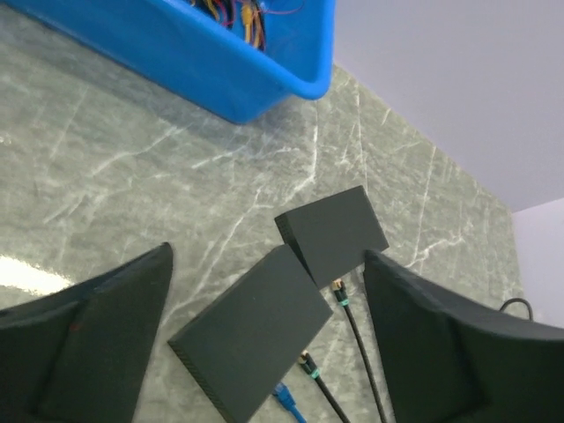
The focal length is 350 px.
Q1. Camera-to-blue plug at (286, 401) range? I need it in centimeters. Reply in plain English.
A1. The depth of the blue plug at (286, 401) is 34.4 cm.

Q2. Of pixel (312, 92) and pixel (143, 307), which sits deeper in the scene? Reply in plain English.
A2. Between pixel (312, 92) and pixel (143, 307), the object deeper in the scene is pixel (312, 92).

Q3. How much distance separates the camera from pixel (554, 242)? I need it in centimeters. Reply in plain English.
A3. Measured from the camera, pixel (554, 242) is 80.0 cm away.

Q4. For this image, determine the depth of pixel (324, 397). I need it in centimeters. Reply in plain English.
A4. Looking through the camera, pixel (324, 397) is about 38.6 cm away.

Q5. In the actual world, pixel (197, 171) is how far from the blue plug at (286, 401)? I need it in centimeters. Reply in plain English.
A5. The actual distance between pixel (197, 171) and the blue plug at (286, 401) is close to 25.8 cm.

